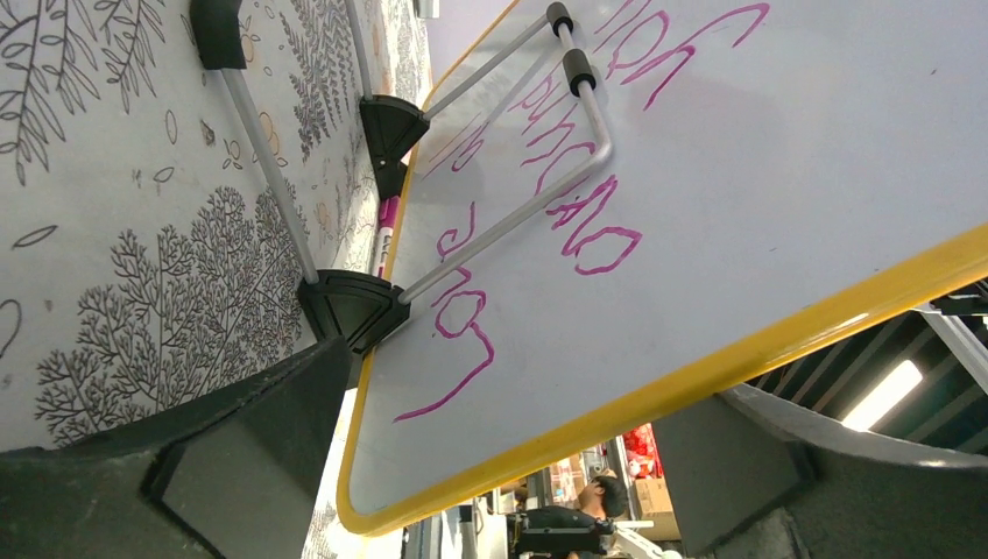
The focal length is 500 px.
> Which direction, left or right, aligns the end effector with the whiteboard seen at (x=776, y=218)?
right
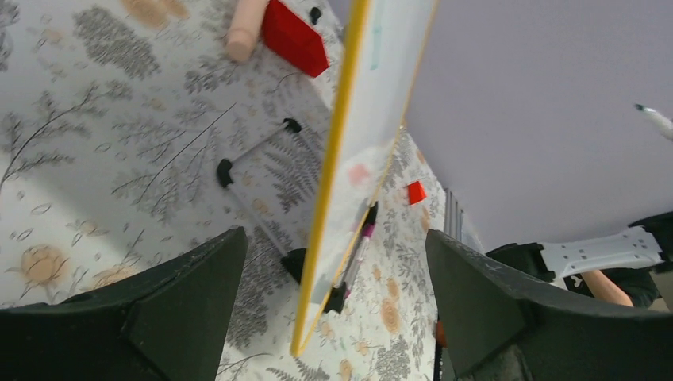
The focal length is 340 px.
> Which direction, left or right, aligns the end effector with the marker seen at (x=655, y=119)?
right
